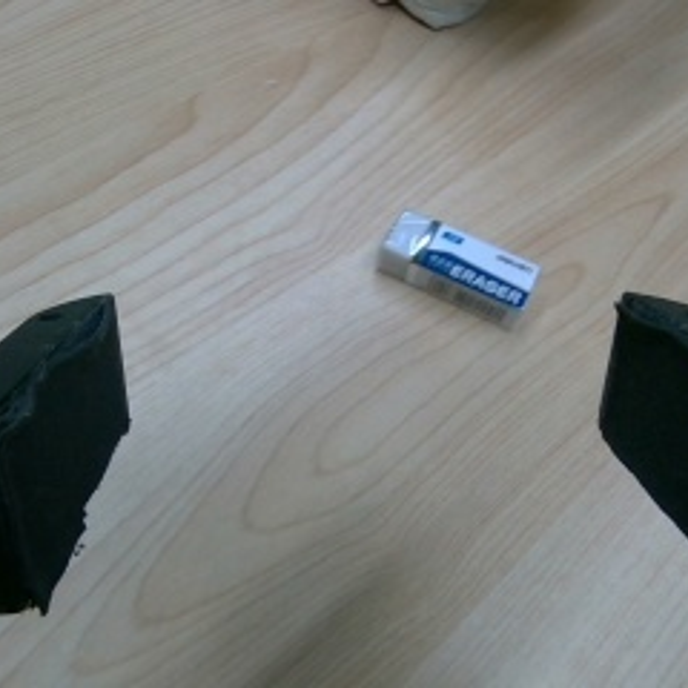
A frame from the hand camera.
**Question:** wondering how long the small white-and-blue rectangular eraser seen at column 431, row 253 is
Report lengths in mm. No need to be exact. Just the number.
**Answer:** 43

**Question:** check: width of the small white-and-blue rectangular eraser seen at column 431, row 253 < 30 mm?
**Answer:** Yes.

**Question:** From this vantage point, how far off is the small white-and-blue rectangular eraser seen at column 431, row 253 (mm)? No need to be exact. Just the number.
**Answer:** 176

